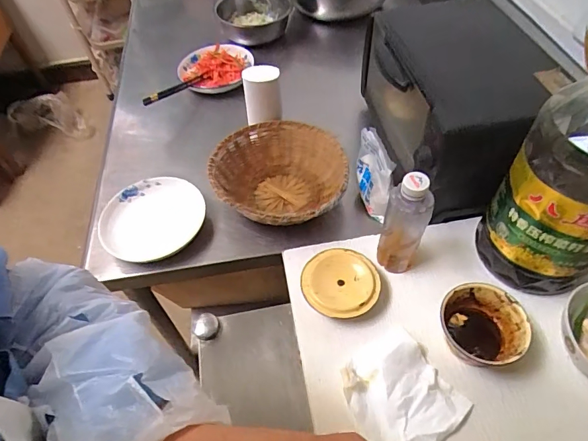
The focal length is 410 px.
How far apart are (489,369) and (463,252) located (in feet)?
0.590

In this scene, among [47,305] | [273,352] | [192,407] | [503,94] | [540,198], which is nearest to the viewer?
[192,407]

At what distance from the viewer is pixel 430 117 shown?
60.1 centimetres

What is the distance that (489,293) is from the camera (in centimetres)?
56.1

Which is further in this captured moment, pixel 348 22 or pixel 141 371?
pixel 348 22

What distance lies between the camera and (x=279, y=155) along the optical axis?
809 millimetres

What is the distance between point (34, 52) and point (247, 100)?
1984 mm

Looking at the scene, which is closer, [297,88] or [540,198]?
[540,198]

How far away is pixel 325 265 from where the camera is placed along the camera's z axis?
0.627m

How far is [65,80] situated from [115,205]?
155.4 centimetres

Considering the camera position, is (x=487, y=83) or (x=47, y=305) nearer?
(x=47, y=305)

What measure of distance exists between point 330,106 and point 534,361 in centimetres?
68.6

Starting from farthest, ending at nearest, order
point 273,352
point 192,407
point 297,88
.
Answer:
point 297,88 > point 273,352 > point 192,407

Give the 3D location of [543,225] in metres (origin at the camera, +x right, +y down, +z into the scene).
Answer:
(0.302, 0.006, 0.503)

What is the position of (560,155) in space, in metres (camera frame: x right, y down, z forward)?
(0.282, -0.069, 0.440)

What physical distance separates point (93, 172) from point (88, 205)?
0.175 metres

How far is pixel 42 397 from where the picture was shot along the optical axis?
0.254 m

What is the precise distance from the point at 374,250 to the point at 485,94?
0.386 meters

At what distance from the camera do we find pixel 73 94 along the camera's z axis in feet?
6.303

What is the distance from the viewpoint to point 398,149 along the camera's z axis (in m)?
0.817

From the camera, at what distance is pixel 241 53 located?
101.4 centimetres

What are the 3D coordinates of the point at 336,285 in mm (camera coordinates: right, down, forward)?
(63, 96, 606)

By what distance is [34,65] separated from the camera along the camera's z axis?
1994 mm
